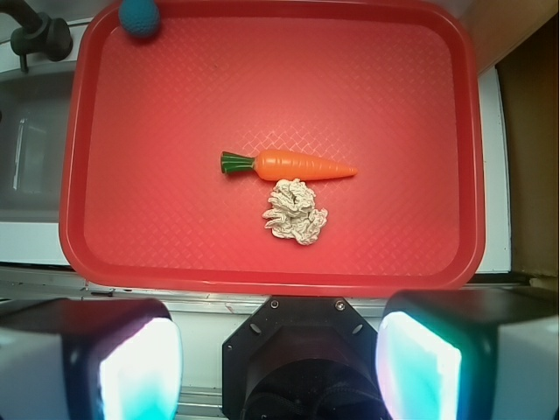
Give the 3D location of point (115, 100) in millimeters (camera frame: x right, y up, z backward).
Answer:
(-158, 120, -295)

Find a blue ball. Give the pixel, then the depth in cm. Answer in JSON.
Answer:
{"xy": [140, 15], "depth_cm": 27.8}

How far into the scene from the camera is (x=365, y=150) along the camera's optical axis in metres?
0.285

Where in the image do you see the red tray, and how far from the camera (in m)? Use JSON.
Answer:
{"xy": [175, 97], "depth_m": 0.293}

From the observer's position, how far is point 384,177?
283 millimetres

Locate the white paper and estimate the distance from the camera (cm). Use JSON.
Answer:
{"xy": [295, 212], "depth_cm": 25.2}

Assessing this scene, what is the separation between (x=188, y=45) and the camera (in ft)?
0.971

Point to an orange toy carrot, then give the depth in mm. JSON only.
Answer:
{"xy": [293, 165], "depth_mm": 266}

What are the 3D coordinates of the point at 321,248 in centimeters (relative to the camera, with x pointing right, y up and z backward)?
(5.4, -3.4, -28.0)

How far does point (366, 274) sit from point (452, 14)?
11.69 inches

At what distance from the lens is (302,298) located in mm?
262

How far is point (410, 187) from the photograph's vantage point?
0.282 metres

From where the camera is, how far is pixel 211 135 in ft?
0.949

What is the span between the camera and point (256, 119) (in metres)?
0.289

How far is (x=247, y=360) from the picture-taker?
254mm

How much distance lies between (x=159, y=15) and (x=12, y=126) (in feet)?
0.681

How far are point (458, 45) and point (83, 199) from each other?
425mm

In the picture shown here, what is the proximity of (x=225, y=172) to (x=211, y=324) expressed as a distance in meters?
0.146
